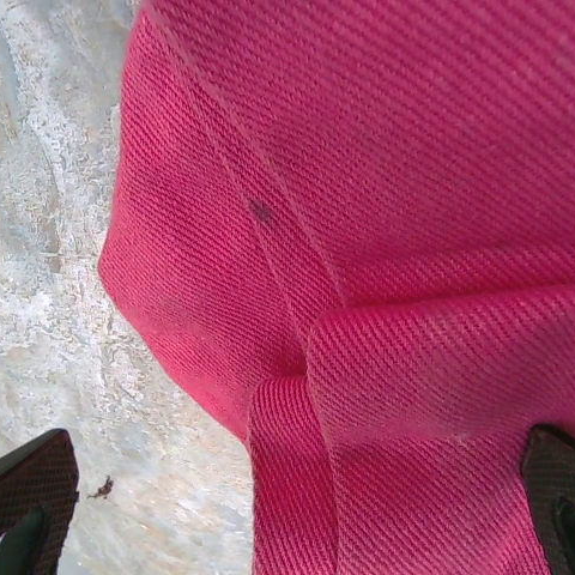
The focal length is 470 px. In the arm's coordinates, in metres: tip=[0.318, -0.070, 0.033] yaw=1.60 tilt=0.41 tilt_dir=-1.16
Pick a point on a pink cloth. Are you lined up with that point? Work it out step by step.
Pink cloth: pixel (391, 246)
Spot straight below the gripper: (300, 451)
Gap right in the picture ≈ 0.010 m
Gap up in the picture ≈ 0.039 m
Picture right, in the arm's axes = (cos(yaw), sin(yaw)) = (cos(1.60), sin(1.60)) = (-0.029, 1.000)
Picture up, in the arm's axes = (-sin(yaw), cos(yaw)) = (-1.000, -0.029)
Move = gap right × picture right + gap up × picture up = 0.010 × (-0.029, 1.000) + 0.039 × (-1.000, -0.029) = (-0.039, 0.009) m
New position = tip + move = (0.318, -0.070) + (-0.039, 0.009) = (0.279, -0.061) m
Distance to move = √((-0.039)² + 0.009²) = 0.040 m
Lined up (within 0.02 m)? 0.040 ≥ 0.02, so no
